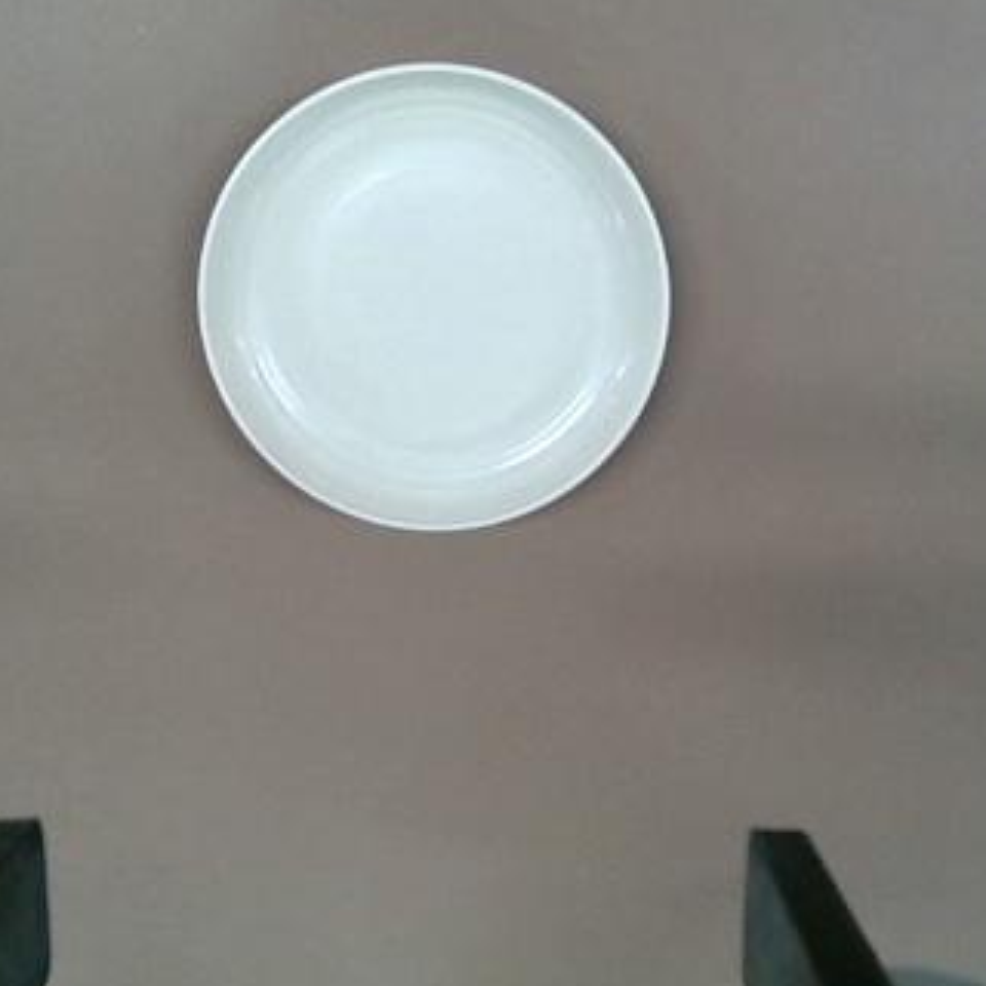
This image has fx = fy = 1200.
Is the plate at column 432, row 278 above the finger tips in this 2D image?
Yes.
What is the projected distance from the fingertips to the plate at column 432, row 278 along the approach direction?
368 mm ahead.
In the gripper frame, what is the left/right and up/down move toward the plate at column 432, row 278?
Move 9 mm to the left and 80 mm up.
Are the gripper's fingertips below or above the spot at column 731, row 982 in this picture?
The gripper's fingertips appear above the spot at column 731, row 982 in the picture.
